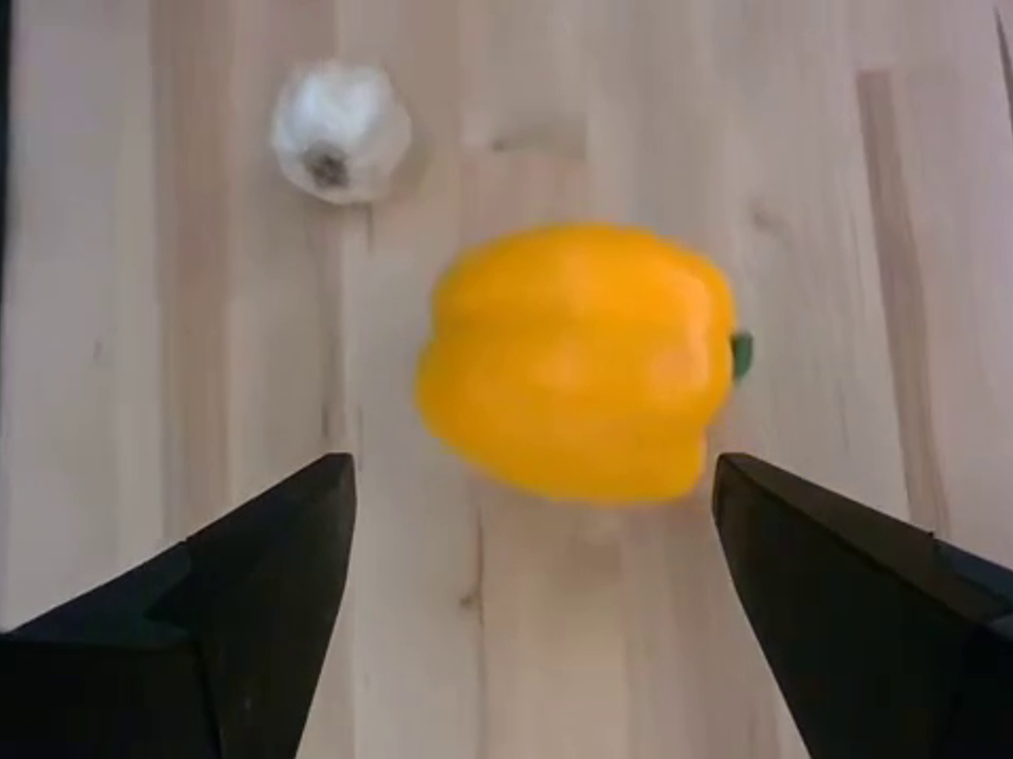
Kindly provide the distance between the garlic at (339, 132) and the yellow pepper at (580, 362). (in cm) Around 10.8 cm.
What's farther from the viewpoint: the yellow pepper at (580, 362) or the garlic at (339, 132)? The garlic.
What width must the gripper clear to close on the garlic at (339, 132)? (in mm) Around 42 mm.
